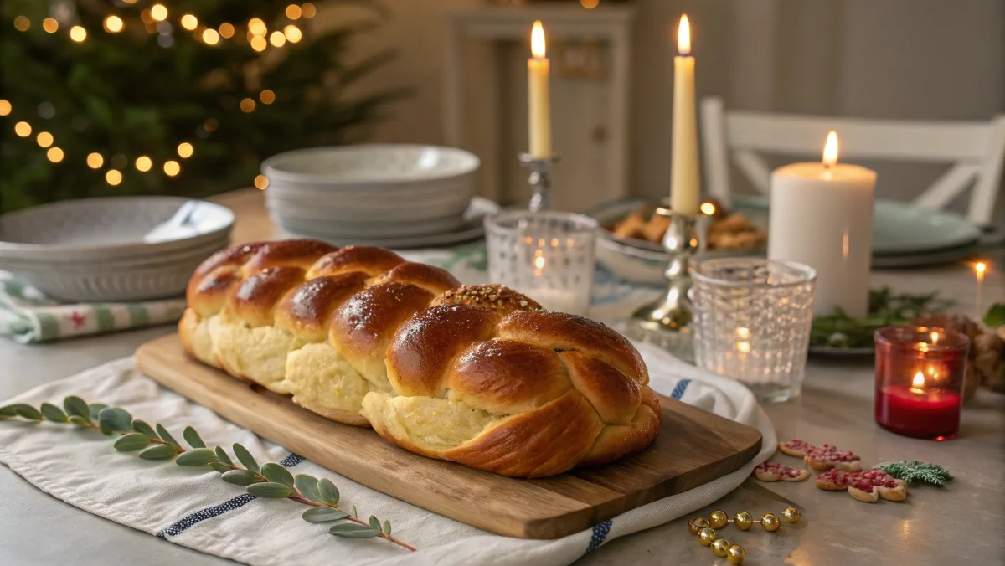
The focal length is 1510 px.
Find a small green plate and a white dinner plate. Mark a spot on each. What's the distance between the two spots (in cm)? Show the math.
Small green plate: pixel (895, 226), depth ≈ 154.5 cm
White dinner plate: pixel (421, 241), depth ≈ 149.3 cm
Offset in the image plane ≈ 48.4 cm
Depth offset = 154.5 - 149.3 = 5.2 cm
Total distance = sqrt(offset in the image plane^2 + depth offset^2) = sqrt(48.4^2 + 5.2^2) = 48.7 cm
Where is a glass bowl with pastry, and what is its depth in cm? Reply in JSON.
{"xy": [649, 228], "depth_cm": 146.1}
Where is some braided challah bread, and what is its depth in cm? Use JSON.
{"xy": [423, 357], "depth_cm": 102.9}
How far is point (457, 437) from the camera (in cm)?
101.8
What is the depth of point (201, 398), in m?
1.157
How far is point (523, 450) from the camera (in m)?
0.996
